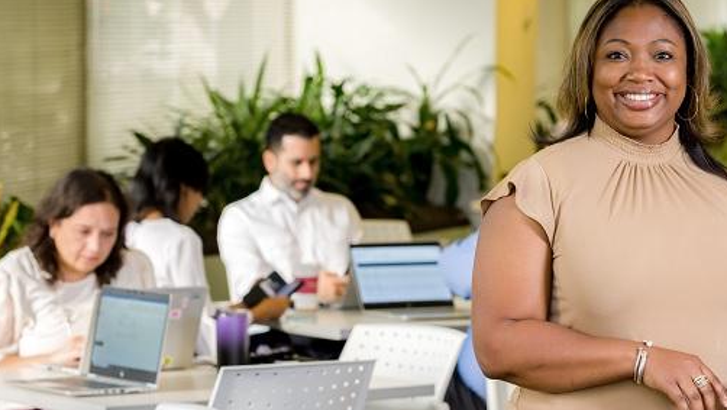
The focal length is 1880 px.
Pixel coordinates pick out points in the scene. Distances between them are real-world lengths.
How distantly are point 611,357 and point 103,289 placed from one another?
290cm

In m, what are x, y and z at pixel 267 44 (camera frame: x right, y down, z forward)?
(-0.55, -0.92, 10.70)

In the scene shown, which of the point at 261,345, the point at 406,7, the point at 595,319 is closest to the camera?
the point at 595,319

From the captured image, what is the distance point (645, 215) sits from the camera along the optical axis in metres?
2.71

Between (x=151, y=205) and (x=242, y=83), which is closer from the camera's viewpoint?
(x=151, y=205)

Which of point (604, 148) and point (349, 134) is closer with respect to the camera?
point (604, 148)

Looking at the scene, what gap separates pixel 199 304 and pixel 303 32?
5.39 metres

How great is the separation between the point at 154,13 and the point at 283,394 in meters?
5.32

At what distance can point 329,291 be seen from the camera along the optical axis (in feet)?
23.8

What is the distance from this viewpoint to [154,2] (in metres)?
9.57

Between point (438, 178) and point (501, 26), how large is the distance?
960 mm

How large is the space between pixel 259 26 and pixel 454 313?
3.95m

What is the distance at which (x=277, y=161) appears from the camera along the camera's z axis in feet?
26.7

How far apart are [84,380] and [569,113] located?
2.77 metres

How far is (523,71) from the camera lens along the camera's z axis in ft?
37.1

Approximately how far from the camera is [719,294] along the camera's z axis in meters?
2.71

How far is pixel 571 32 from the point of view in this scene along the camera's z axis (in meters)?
14.1

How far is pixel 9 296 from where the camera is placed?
5.66 m

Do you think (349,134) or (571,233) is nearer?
(571,233)

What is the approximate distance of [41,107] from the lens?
8.65 metres

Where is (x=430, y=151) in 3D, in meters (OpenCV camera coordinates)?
(0.38, -0.30, 10.55)

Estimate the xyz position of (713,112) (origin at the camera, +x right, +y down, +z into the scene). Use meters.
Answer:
(0.54, -0.14, 2.89)

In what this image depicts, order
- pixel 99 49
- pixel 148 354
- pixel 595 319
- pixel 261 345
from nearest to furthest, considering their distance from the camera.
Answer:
pixel 595 319 → pixel 148 354 → pixel 261 345 → pixel 99 49
